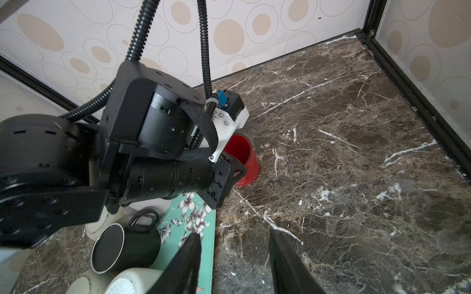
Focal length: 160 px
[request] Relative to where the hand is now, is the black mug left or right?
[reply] Left.
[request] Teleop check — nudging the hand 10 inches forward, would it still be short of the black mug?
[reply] No.
